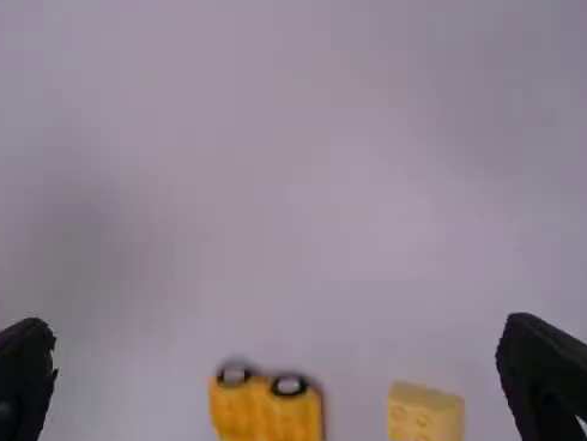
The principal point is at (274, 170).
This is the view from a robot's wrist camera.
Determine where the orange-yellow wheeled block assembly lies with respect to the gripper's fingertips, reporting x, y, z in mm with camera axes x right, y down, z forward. (-9, 152, 266)
